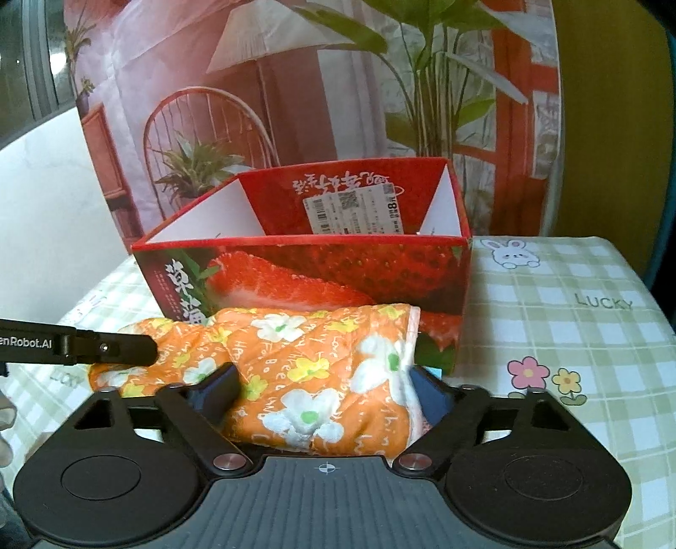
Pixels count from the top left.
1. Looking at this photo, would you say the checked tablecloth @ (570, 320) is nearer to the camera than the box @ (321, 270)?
No
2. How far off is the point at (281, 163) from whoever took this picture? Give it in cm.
55.3 cm
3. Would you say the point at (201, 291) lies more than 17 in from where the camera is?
No
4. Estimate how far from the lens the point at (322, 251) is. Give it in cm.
20.8 cm
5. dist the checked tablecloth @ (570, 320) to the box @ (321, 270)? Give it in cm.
26.8 cm
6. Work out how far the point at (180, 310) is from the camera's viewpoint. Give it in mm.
305 mm
